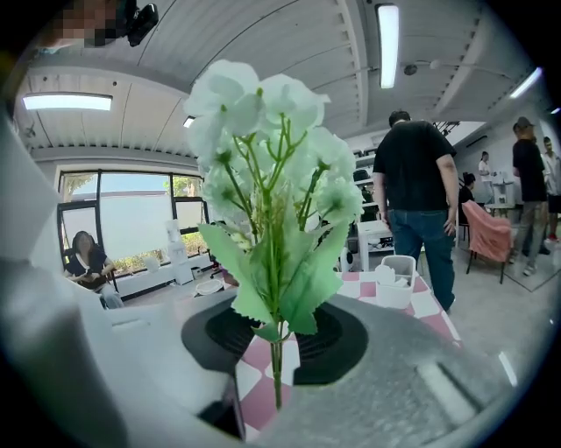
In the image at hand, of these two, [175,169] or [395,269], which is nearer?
[395,269]

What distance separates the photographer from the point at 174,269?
217.8 centimetres

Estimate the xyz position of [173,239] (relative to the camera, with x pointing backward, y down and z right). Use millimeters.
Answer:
(-2203, 361, -2039)

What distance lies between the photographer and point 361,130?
2.289 meters

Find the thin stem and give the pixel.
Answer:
(277, 372)

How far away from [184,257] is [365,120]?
181.66 inches

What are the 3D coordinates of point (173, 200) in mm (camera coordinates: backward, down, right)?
(-2682, -487, -2514)

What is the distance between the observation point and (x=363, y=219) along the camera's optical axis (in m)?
2.250

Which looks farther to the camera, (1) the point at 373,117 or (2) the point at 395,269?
(1) the point at 373,117

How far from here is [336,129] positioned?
253.7cm

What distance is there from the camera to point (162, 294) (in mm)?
1761

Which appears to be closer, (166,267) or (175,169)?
(166,267)

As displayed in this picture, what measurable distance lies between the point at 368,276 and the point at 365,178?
2362mm

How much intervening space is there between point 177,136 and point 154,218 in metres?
1.814

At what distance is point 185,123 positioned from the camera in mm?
1311

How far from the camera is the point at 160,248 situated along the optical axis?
2.354 meters

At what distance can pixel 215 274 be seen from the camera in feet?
8.398

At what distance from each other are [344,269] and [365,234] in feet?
2.800
